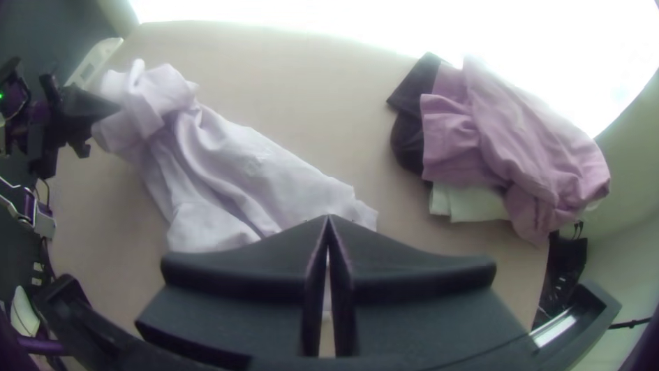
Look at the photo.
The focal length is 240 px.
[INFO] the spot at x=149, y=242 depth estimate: 0.268 metres
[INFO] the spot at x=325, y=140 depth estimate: 0.316 metres
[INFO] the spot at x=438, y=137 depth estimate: 0.240 metres
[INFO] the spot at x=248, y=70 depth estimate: 0.368 metres
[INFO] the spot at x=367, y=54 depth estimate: 0.373 metres
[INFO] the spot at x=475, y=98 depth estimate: 0.223 metres
